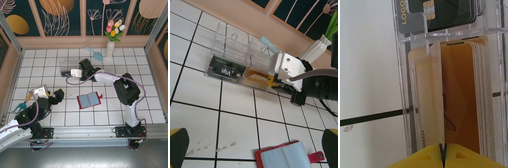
**Compute the depth of point (381,61) in camera coordinates.
A. 142 mm B. 283 mm**
A. 142 mm

**What depth would a depth sensor at the camera report for point (349,48)?
A. 68 mm B. 132 mm**
B. 132 mm

**Is point (472,87) nearer the camera than point (352,117), or is it the reverse?
A. point (352,117) B. point (472,87)**
B. point (472,87)

**Distance of point (502,118) from the lens?
A. 204 mm B. 96 mm C. 433 mm**
A. 204 mm

**Checking: how far is point (374,121) from my camera right now?
A. 249 mm B. 142 mm C. 81 mm D. 46 mm**
B. 142 mm

**depth from camera for point (341,50)
A. 130 mm B. 77 mm C. 46 mm**
A. 130 mm

